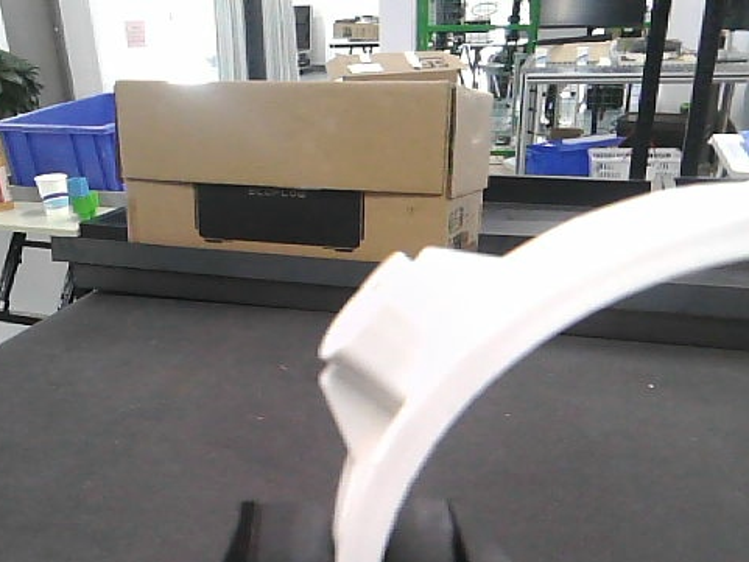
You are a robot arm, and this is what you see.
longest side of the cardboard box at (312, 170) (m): 0.49
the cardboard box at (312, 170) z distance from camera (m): 0.97
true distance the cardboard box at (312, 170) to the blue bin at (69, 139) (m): 0.92
